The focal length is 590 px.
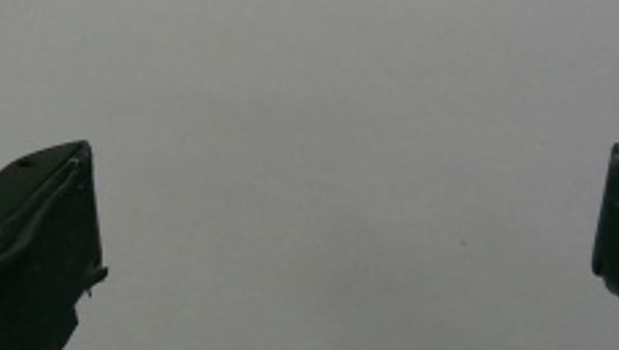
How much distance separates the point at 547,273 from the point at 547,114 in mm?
57

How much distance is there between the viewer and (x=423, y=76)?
0.658ft

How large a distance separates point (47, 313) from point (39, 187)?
0.054 feet

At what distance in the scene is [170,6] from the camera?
0.226m

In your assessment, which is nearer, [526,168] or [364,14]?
[526,168]

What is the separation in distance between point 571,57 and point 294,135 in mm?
102

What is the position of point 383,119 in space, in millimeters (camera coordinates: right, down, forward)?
(24, -18, 190)

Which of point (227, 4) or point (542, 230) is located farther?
point (227, 4)

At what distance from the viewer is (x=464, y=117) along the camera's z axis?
19.0 centimetres

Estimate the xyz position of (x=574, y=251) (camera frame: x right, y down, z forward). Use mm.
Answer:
(72, 21, 162)

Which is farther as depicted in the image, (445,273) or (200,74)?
(200,74)

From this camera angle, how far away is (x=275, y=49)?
0.689 ft

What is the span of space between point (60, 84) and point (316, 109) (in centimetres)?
9.1

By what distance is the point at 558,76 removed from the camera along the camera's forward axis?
19.9 centimetres

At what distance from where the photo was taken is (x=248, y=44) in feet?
0.694

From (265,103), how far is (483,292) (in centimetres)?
9.0

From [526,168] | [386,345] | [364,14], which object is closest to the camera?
[386,345]

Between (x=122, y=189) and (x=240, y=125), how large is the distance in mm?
42

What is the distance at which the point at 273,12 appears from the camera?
0.728 ft

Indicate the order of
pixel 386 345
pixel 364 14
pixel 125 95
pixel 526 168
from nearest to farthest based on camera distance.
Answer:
pixel 386 345, pixel 526 168, pixel 125 95, pixel 364 14

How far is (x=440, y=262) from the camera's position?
161 mm

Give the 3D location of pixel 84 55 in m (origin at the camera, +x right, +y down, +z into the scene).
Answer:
(-0.083, -0.044, 0.210)

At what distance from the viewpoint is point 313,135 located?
0.187 meters
